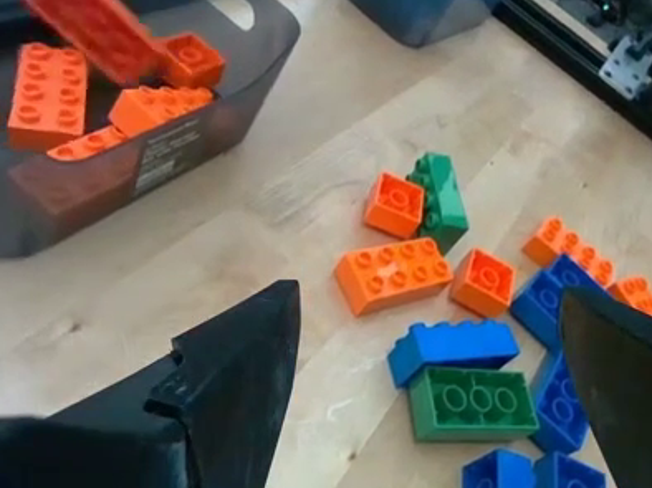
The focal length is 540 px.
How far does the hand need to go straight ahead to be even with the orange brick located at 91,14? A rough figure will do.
About 9 inches, forward only.
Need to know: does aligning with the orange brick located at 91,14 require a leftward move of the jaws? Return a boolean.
True
